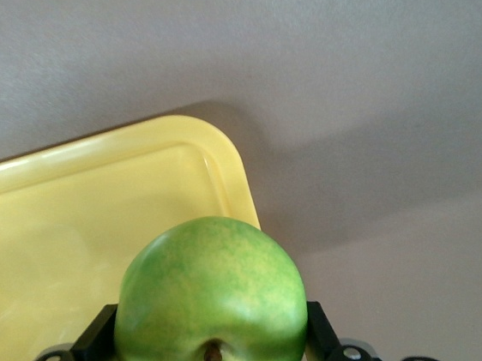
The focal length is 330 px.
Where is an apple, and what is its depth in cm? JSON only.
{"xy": [212, 311], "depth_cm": 11.3}
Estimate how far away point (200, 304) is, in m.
0.113
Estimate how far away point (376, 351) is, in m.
0.290
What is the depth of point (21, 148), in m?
0.214
